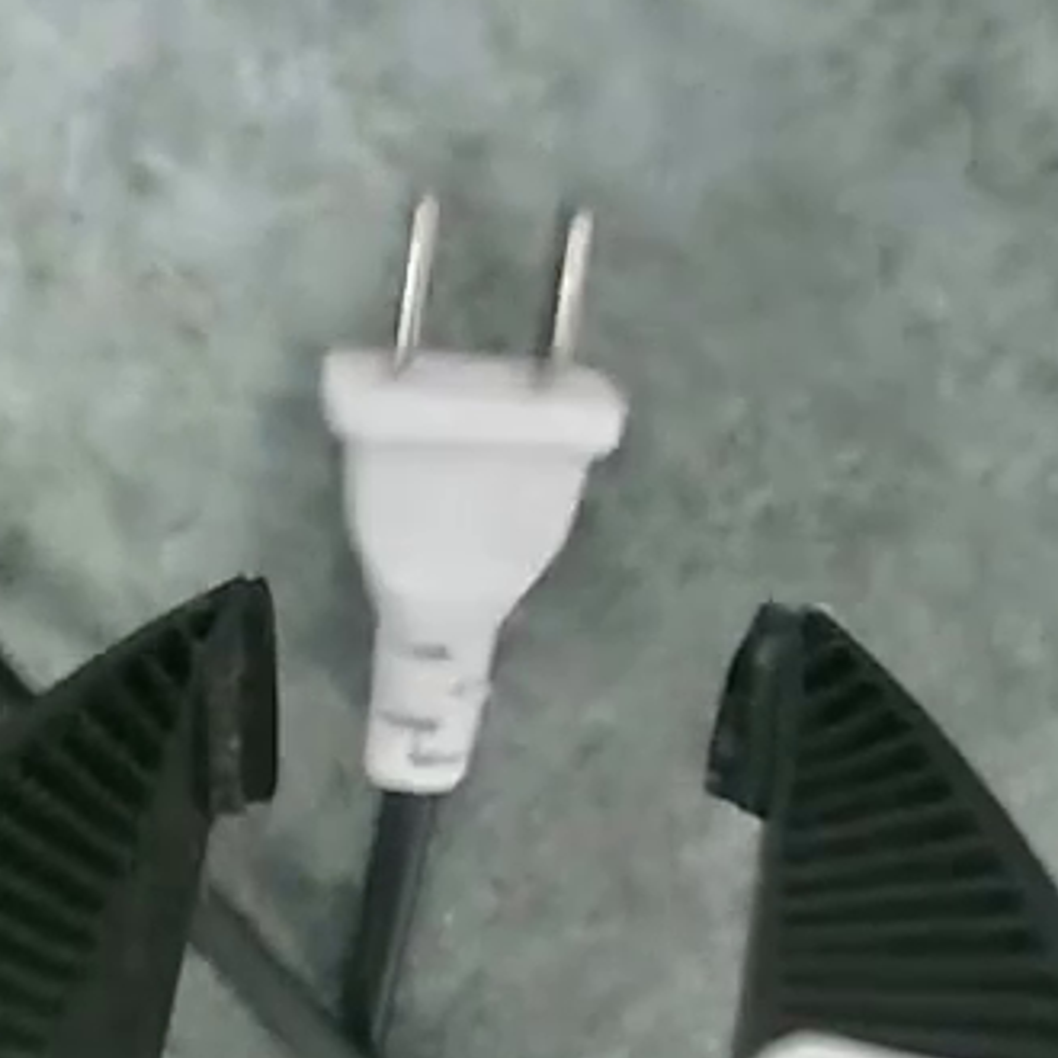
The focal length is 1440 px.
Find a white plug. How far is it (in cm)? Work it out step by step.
Location: (472, 447)
Endpoints: (349, 505), (584, 477)
Size in the image = √((584 - 349)² + (505 - 477)²) = 237 px
True size ≈ 2.1 cm
Distance from the camera = focal length × true size / size in the image = 1440 × 2.1 / 237 = 12.8 cm
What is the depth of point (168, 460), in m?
0.129
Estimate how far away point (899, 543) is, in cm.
13.9
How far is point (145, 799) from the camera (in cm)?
10.3
